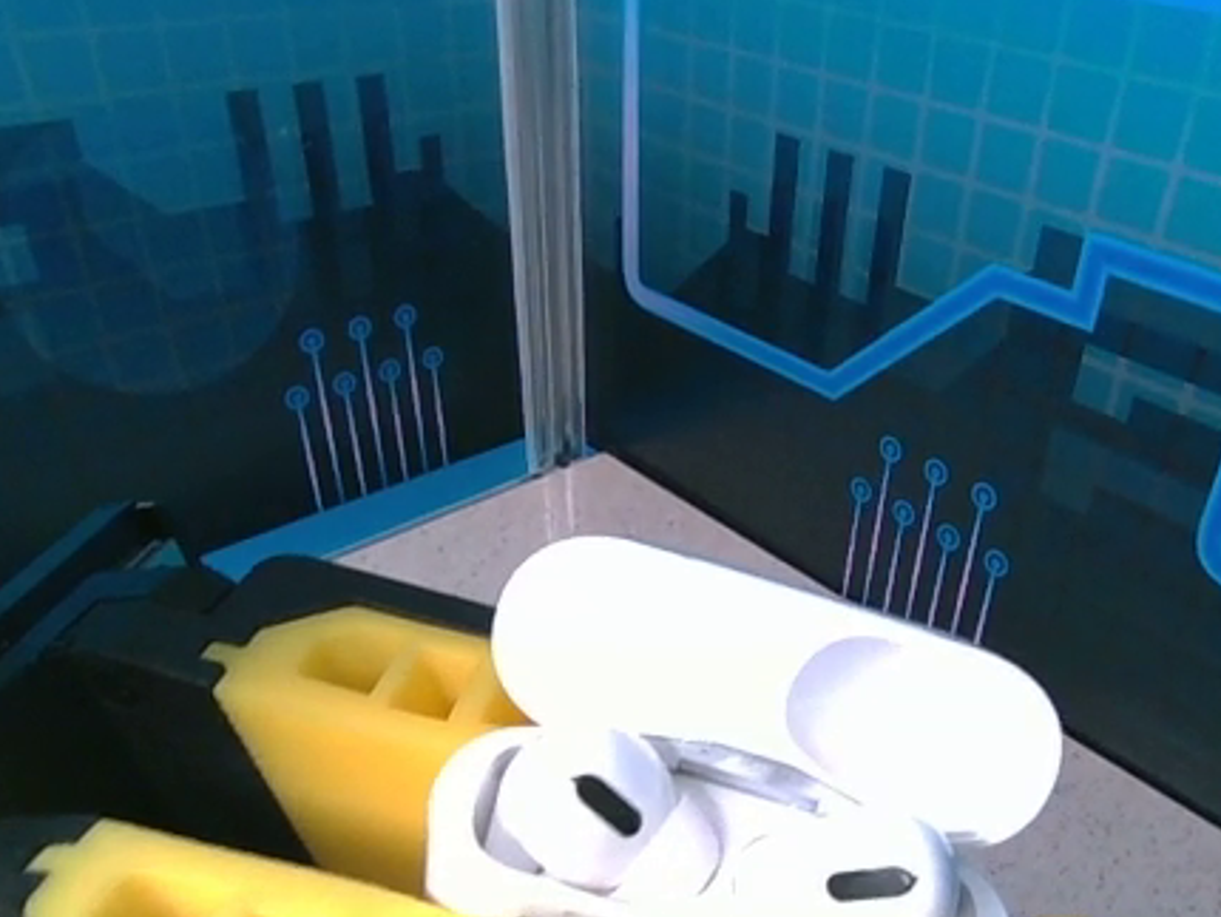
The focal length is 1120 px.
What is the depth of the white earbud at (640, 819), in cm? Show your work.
Actual size ≈ 2.2 cm
Edges: (501, 787), (719, 838)
Apparent size = √((719 - 501)² + (838 - 787)²) = 224 px
Depth = focal length · actual size / apparent size = 1120 · 2.2 / 224 = 11.0 cm
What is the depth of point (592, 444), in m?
0.964
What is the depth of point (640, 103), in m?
0.770
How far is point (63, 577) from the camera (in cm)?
14.8
